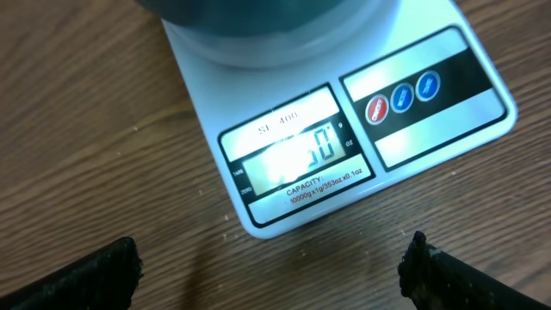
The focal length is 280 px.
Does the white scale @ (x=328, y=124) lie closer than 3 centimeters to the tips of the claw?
No
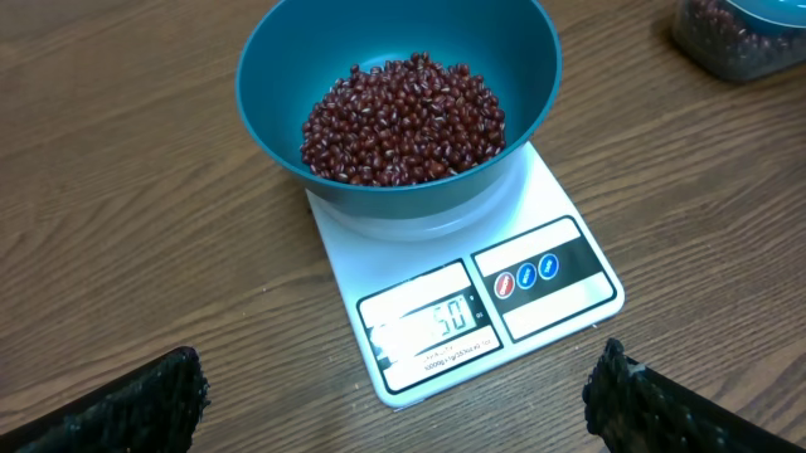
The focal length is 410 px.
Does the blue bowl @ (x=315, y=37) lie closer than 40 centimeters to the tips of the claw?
Yes
